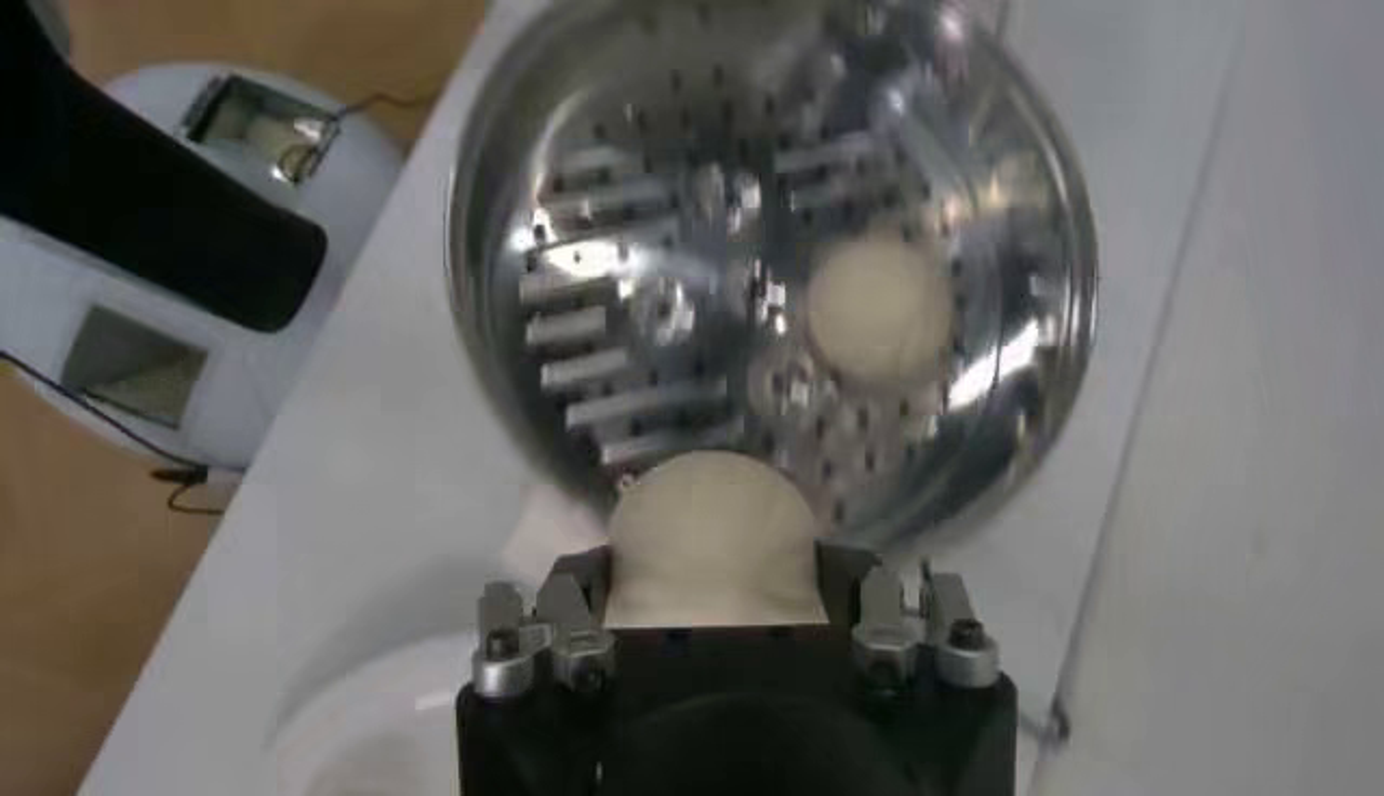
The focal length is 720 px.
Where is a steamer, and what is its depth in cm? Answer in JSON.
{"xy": [649, 260], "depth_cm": 38.0}
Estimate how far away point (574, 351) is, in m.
0.367
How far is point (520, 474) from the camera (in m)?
0.498
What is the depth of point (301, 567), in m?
0.469
